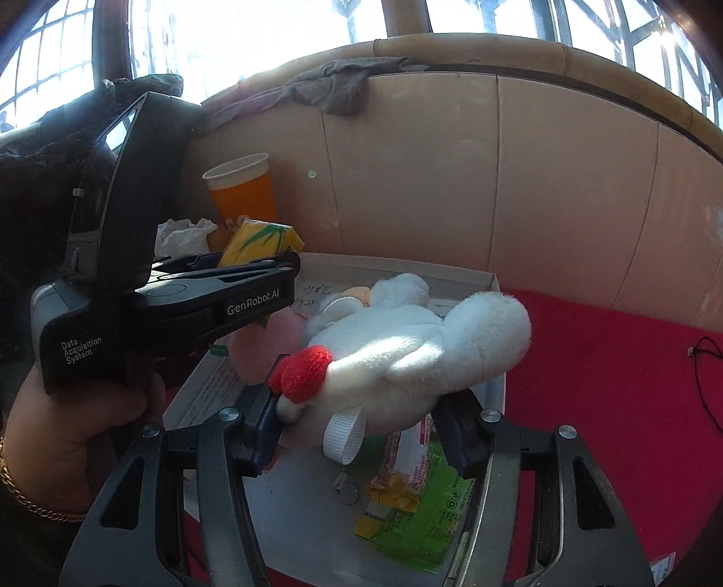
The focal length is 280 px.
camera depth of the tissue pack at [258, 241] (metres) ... 0.189
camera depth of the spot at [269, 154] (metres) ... 0.337
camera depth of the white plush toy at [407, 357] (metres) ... 0.082
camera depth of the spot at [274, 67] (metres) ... 0.274
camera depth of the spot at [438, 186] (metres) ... 0.283
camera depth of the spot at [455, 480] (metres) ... 0.137
